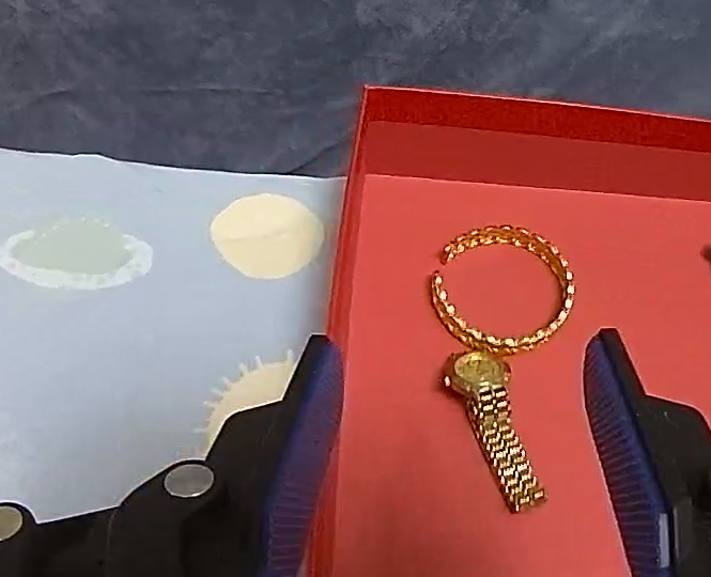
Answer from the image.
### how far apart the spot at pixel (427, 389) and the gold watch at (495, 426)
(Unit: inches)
1.1

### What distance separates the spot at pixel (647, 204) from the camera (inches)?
11.4

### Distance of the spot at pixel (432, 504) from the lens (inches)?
8.3

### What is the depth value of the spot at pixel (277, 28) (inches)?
27.4

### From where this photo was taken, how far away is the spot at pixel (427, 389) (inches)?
9.3

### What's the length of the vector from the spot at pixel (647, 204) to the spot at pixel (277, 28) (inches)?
20.8

